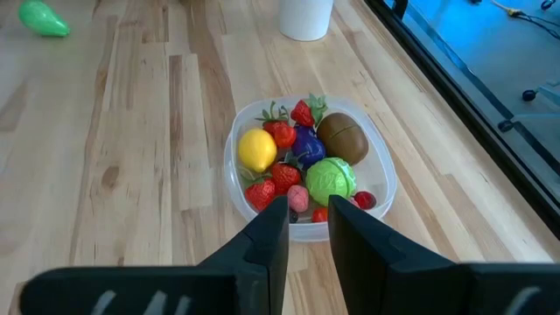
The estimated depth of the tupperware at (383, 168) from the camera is 354 millimetres.
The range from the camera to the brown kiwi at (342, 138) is 311 millimetres.
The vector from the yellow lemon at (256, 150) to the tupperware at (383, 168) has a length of 162 millimetres.
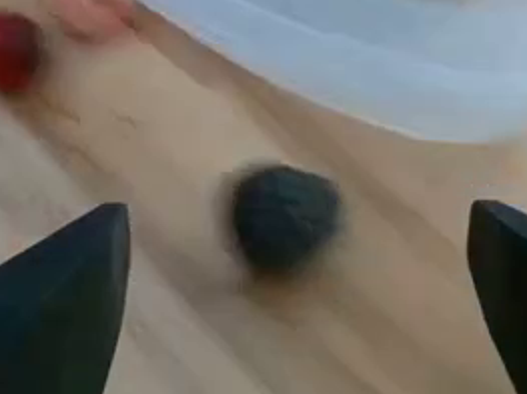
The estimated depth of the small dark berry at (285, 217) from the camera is 138 millimetres.
